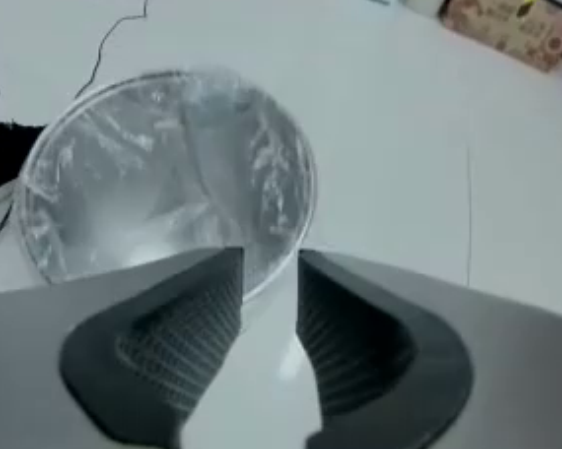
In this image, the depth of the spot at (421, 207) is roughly 23.9 inches.
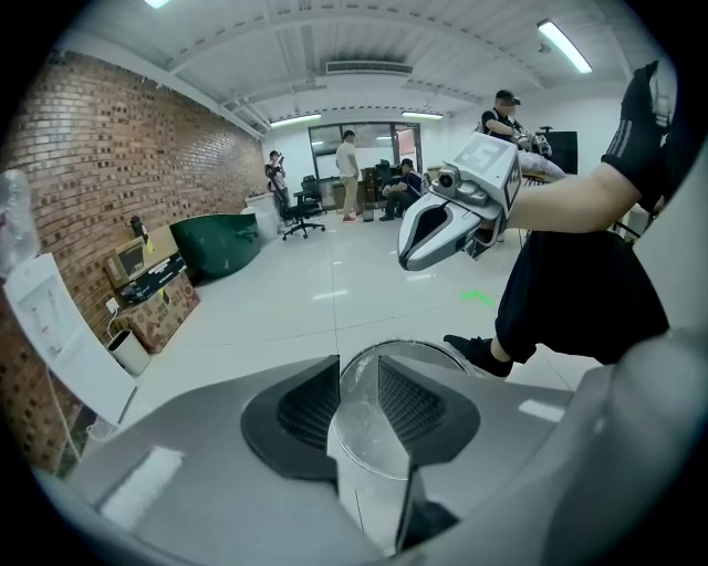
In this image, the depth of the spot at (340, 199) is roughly 151.6 inches.
